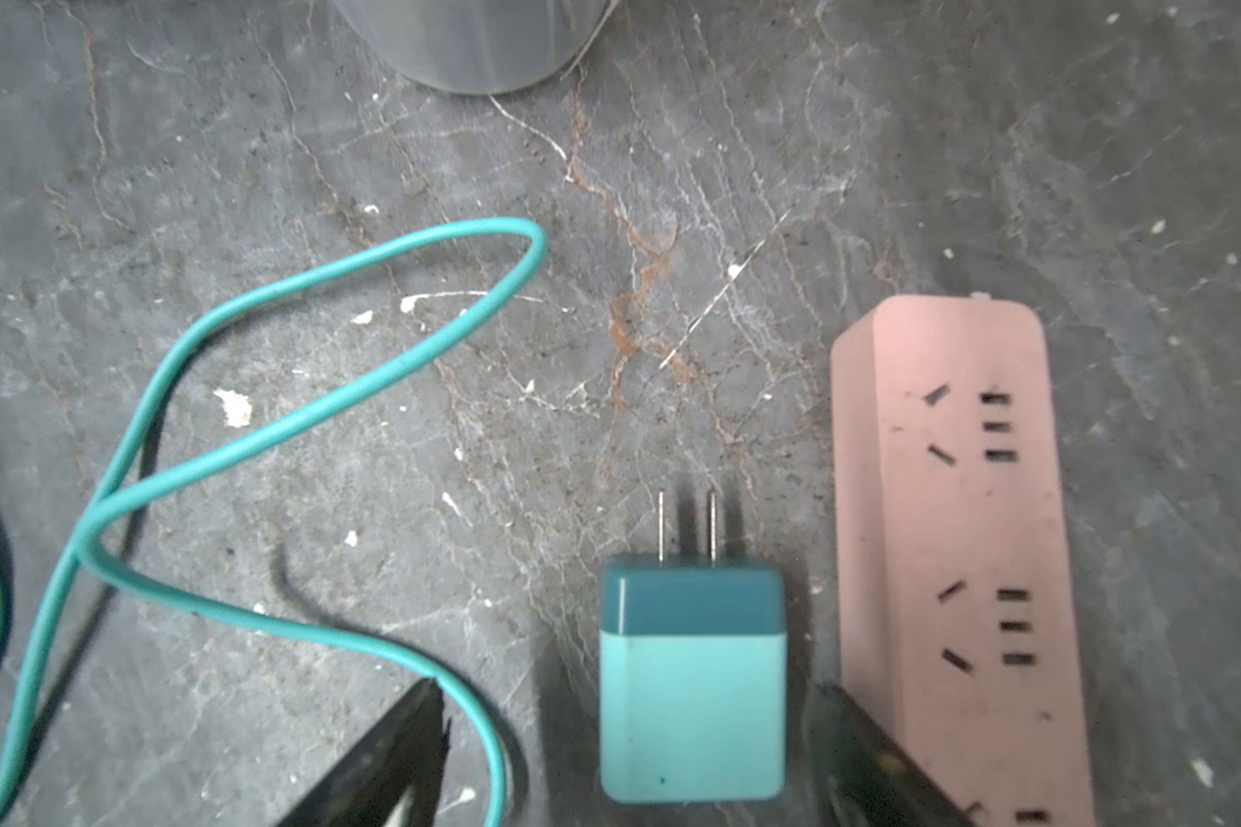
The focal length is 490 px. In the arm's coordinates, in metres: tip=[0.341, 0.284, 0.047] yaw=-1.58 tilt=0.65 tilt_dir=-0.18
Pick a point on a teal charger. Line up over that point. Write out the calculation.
Teal charger: pixel (691, 616)
Where the gripper would land: (634, 697)
Error right in the image ≈ 0.011 m
Error up in the image ≈ 0.014 m
Image right, in the arm's axes = (cos(yaw), sin(yaw)) = (cos(-1.58), sin(-1.58)) = (-0.009, -1.000)
Image up, in the arm's axes = (-sin(yaw), cos(yaw)) = (1.000, -0.009)
Move = error right × image right + error up × image up = 0.011 × (-0.009, -1.000) + 0.014 × (1.000, -0.009) = (0.014, -0.011) m
New position = tip + move = (0.341, 0.284) + (0.014, -0.011) = (0.355, 0.273) m
Distance to move = √(0.014² + (-0.011)²) = 0.018 m
Lined up to begin with (within 0.02 m)? 0.018 < 0.02, so yes
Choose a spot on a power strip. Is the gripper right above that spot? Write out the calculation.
Power strip: pixel (959, 635)
Where the gripper would land: (634, 697)
Error right in the image ≈ 0.072 m
Error up in the image ≈ 0.010 m
Image right, in the arm's axes = (cos(yaw), sin(yaw)) = (cos(-1.58), sin(-1.58)) = (-0.009, -1.000)
Image up, in the arm's axes = (-sin(yaw), cos(yaw)) = (1.000, -0.009)
Move = error right × image right + error up × image up = 0.072 × (-0.009, -1.000) + 0.010 × (1.000, -0.009) = (0.009, -0.072) m
New position = tip + move = (0.341, 0.284) + (0.009, -0.072) = (0.350, 0.212) m
Distance to move = √(0.009² + (-0.072)²) = 0.073 m
Lined up (within 0.02 m)? 0.073 ≥ 0.02, so no
